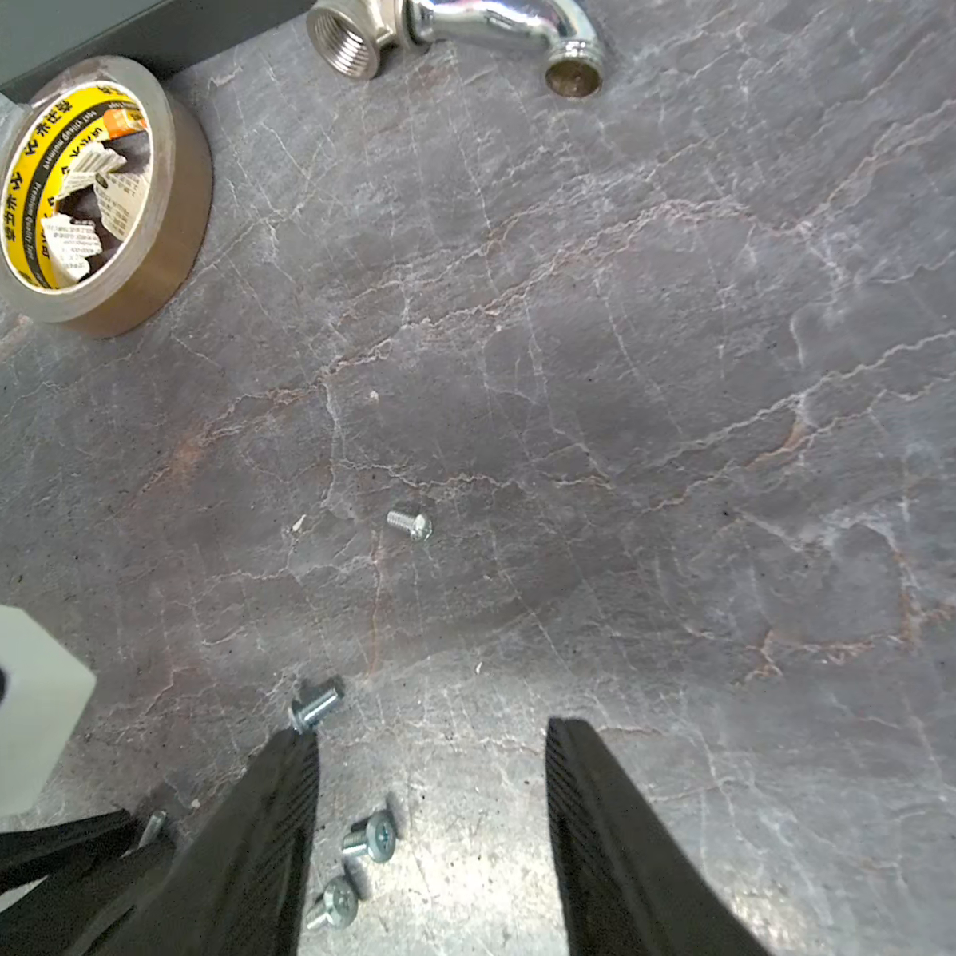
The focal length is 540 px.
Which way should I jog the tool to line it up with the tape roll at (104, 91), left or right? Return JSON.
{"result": "left"}
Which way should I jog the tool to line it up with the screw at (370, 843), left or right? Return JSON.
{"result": "left"}
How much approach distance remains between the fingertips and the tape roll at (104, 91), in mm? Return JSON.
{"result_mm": 189}
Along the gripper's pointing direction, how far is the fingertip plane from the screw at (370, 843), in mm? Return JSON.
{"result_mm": 33}
